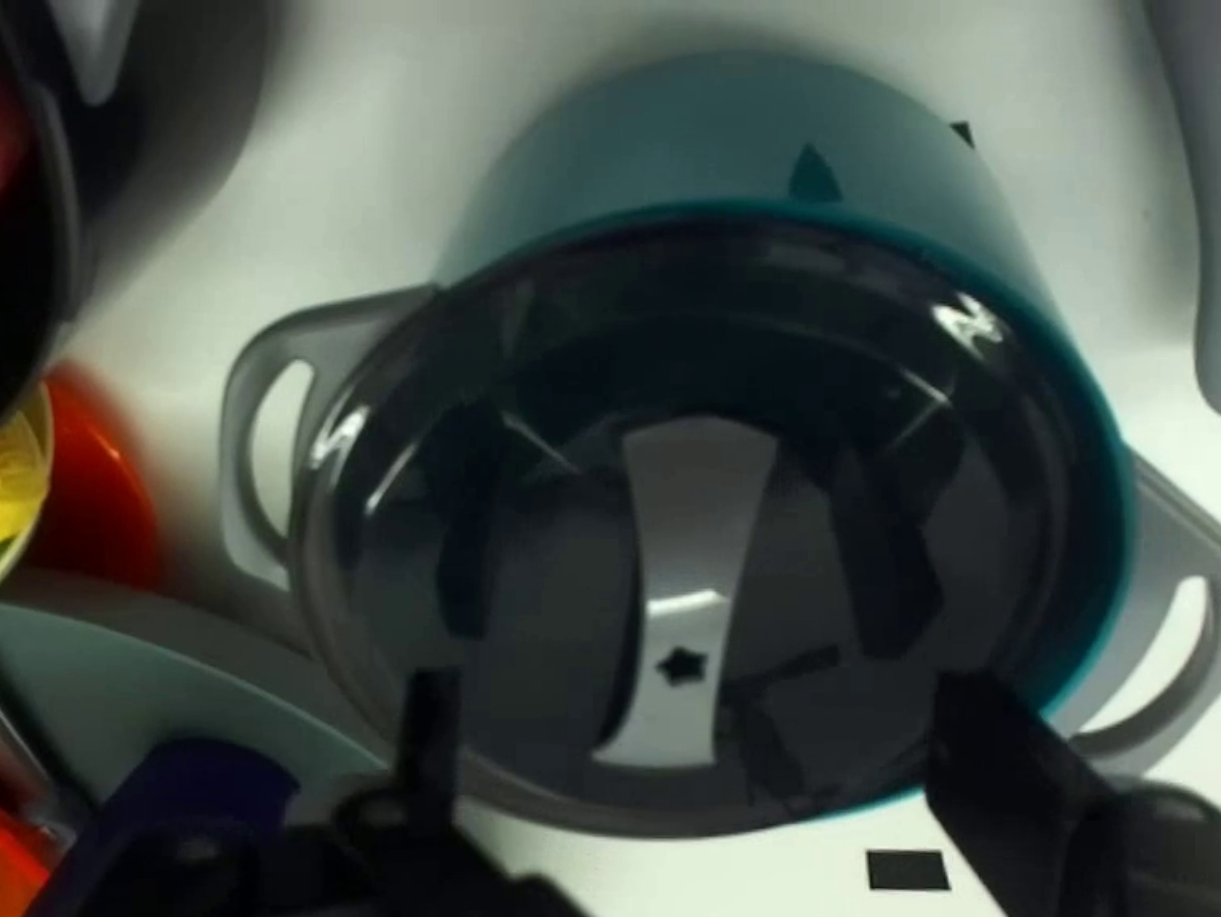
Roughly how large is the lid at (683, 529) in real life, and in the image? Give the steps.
Actual size ≈ 11.1 cm
Edge pixels: (310, 614), (1111, 432)
Size in the image = √((1111 - 310)² + (614 - 432)²) = 821 px
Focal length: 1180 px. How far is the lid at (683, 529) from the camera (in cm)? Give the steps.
Depth = focal length · actual size / size in the image = 1180 · 11.1 / 821 = 16.0 cm
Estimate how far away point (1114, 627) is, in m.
0.162
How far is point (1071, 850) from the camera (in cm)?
12.8
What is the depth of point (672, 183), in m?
0.140
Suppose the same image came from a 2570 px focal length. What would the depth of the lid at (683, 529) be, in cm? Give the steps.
Depth = focal length · actual size / size in the image = 2570 · 11.1 / 821 = 34.7 cm
